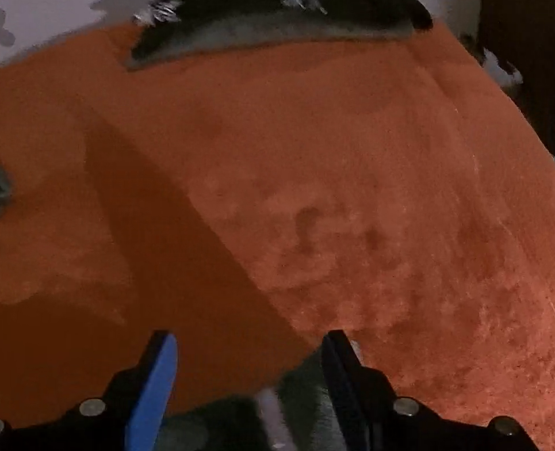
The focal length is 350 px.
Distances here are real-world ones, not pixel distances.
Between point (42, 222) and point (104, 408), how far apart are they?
0.994 ft

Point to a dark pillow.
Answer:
(279,7)

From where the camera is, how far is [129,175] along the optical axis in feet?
1.066

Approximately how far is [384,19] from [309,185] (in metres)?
0.347

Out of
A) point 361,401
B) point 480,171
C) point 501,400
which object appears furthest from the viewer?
point 480,171

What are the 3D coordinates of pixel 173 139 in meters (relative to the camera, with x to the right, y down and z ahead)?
(-0.107, -0.091, 0.351)

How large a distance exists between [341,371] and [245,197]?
222 mm

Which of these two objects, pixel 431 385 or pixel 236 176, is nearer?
pixel 431 385

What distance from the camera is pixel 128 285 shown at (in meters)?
0.258

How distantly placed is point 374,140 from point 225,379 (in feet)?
0.821

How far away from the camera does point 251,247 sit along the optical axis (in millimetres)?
271

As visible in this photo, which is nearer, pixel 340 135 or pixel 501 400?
pixel 501 400

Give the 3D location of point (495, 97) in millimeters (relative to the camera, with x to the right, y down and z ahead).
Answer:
(279, -164, 368)

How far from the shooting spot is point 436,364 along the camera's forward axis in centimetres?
21.9

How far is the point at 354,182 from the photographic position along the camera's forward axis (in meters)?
0.301

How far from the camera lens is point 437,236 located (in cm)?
26.6

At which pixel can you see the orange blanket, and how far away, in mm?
[307, 203], 291 mm

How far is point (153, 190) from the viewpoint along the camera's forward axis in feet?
1.019

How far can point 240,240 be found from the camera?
0.902 feet
